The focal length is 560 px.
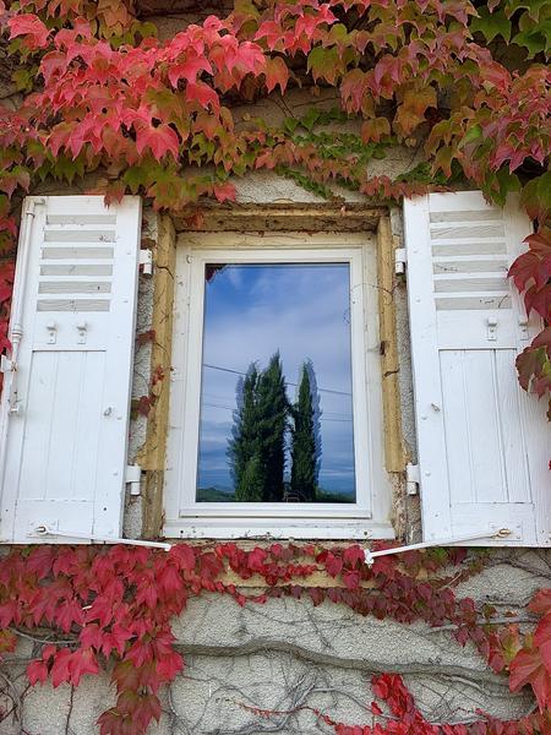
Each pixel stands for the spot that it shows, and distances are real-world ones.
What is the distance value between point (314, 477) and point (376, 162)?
140 centimetres

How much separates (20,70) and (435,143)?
1.87m

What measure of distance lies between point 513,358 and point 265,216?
1192 mm

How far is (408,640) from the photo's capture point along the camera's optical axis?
203 cm

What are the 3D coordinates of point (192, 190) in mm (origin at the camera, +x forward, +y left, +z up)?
(2357, 348, 744)

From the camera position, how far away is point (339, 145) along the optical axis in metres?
2.46

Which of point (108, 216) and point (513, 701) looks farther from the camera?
point (108, 216)

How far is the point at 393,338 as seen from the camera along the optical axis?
2320 millimetres

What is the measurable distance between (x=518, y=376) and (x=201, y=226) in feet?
4.83

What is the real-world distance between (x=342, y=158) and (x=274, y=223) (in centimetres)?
40

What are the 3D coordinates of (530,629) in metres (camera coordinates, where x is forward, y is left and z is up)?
(2.02, -0.92, -0.94)

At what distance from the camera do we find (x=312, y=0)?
223 centimetres

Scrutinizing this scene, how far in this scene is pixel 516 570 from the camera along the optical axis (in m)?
2.07

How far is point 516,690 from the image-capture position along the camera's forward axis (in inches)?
75.9

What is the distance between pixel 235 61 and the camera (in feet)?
6.96

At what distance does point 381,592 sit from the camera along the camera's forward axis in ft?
6.73

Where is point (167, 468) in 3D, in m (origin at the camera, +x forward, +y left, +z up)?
(2.38, 0.46, -0.43)

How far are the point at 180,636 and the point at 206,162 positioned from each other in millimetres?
1922

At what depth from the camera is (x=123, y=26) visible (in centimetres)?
244

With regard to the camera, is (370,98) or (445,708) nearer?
(445,708)

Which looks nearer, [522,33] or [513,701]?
[513,701]
